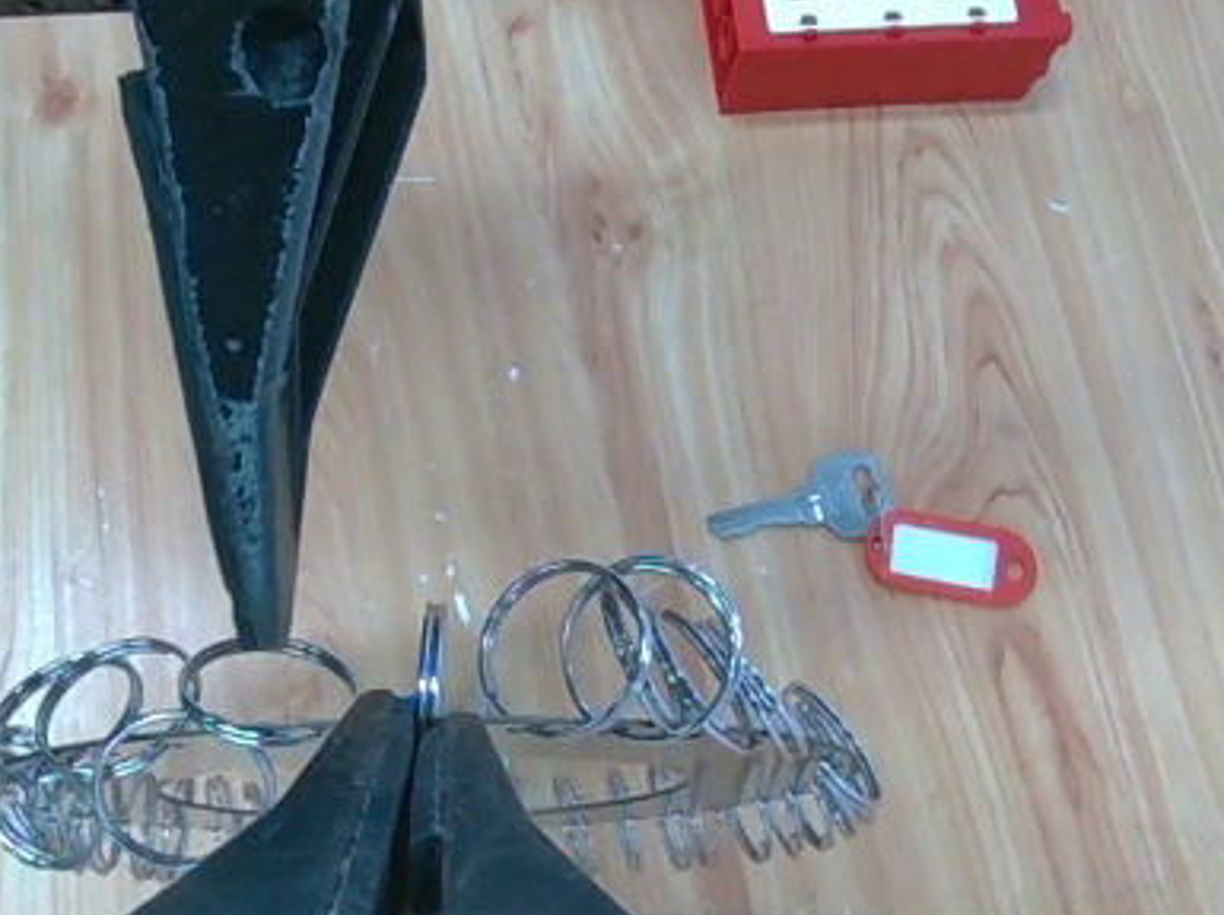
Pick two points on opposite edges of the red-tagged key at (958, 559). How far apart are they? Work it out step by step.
Real size ≈ 4.9 cm
Edges: (868, 543), (1036, 574)
Size in pixels = sqrt((1036 - 868)^2 + (574 - 543)^2) = 171 px
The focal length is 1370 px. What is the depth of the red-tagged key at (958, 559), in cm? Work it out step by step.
Depth = focal length * real size / size in pixels = 1370 * 4.9 / 171 = 39.3 cm
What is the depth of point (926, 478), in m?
0.39
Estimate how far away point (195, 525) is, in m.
0.38
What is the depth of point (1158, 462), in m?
0.39
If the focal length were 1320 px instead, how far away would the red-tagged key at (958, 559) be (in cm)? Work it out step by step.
Depth = focal length * real size / size in pixels = 1320 * 4.9 / 171 = 37.8 cm
